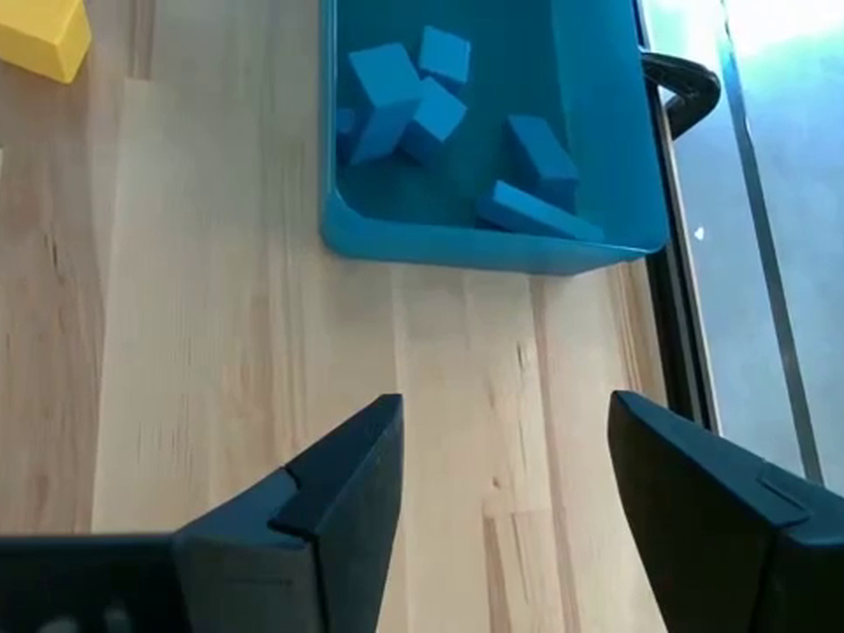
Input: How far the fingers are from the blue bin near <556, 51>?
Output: 36.5 centimeters.
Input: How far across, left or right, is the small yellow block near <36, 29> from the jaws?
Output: 19.1 centimeters left.
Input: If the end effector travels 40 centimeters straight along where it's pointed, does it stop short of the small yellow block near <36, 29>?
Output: No.
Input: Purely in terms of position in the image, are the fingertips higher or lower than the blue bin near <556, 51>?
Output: Lower.
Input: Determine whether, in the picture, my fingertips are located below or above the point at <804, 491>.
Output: Above.
